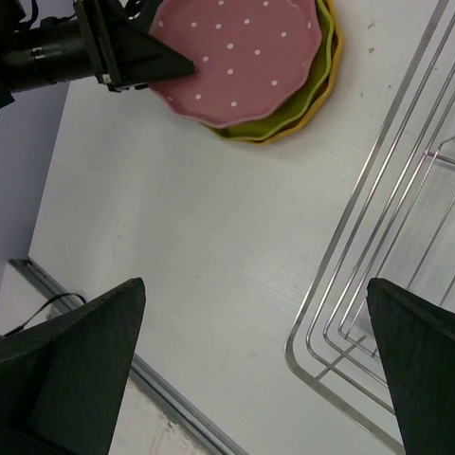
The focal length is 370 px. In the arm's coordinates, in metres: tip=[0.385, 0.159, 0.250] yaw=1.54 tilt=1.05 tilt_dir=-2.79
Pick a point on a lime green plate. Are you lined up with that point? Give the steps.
Lime green plate: pixel (257, 130)
Going straight down, the gripper lands at: (399, 272)
Gap right in the picture ≈ -0.143 m
Gap up in the picture ≈ 0.164 m
Picture right, in the arm's axes = (cos(yaw), sin(yaw)) = (cos(1.54), sin(1.54)) = (0.031, 1.000)
Picture up, in the arm's axes = (-sin(yaw), cos(yaw)) = (-1.000, 0.031)
Move = gap right × picture right + gap up × picture up = -0.143 × (0.031, 1.000) + 0.164 × (-1.000, 0.031) = (-0.168, -0.138) m
Goal = tip + move = (0.385, 0.159) + (-0.168, -0.138) = (0.217, 0.021) m
Distance to move = √((-0.168)² + (-0.138)²) = 0.217 m
Lined up (within 0.02 m)? 0.217 ≥ 0.02, so no
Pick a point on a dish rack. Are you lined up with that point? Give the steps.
Dish rack: pixel (448, 217)
Going straight down, the gripper lands at: (399, 272)
Gap right in the picture ≈ 0.047 m
Gap up in the picture ≈ 0.050 m
Picture right, in the arm's axes = (cos(yaw), sin(yaw)) = (cos(1.54), sin(1.54)) = (0.031, 1.000)
Picture up, in the arm's axes = (-sin(yaw), cos(yaw)) = (-1.000, 0.031)
Move = gap right × picture right + gap up × picture up = 0.047 × (0.031, 1.000) + 0.050 × (-1.000, 0.031) = (-0.049, 0.049) m
Goal = tip + move = (0.385, 0.159) + (-0.049, 0.049) = (0.336, 0.208) m
Distance to move = √((-0.049)² + 0.049²) = 0.069 m
Lined up (within 0.02 m)? 0.069 ≥ 0.02, so no
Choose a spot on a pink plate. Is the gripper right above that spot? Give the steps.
Pink plate: pixel (252, 47)
Going straight down, the gripper lands at: (399, 272)
Gap right in the picture ≈ -0.133 m
Gap up in the picture ≈ 0.249 m
Picture right, in the arm's axes = (cos(yaw), sin(yaw)) = (cos(1.54), sin(1.54)) = (0.031, 1.000)
Picture up, in the arm's axes = (-sin(yaw), cos(yaw)) = (-1.000, 0.031)
Move = gap right × picture right + gap up × picture up = -0.133 × (0.031, 1.000) + 0.249 × (-1.000, 0.031) = (-0.253, -0.125) m
Goal = tip + move = (0.385, 0.159) + (-0.253, -0.125) = (0.132, 0.034) m
Distance to move = √((-0.253)² + (-0.125)²) = 0.282 m
Lined up (within 0.02 m)? 0.282 ≥ 0.02, so no
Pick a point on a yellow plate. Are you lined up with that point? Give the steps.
Yellow plate: pixel (336, 42)
Going straight down, the gripper lands at: (399, 272)
Gap right in the picture ≈ -0.044 m
Gap up in the picture ≈ 0.240 m
Picture right, in the arm's axes = (cos(yaw), sin(yaw)) = (cos(1.54), sin(1.54)) = (0.031, 1.000)
Picture up, in the arm's axes = (-sin(yaw), cos(yaw)) = (-1.000, 0.031)
Move = gap right × picture right + gap up × picture up = -0.044 × (0.031, 1.000) + 0.240 × (-1.000, 0.031) = (-0.241, -0.037) m
Goal = tip + move = (0.385, 0.159) + (-0.241, -0.037) = (0.144, 0.122) m
Distance to move = √((-0.241)² + (-0.037)²) = 0.244 m
Lined up (within 0.02 m)? 0.244 ≥ 0.02, so no
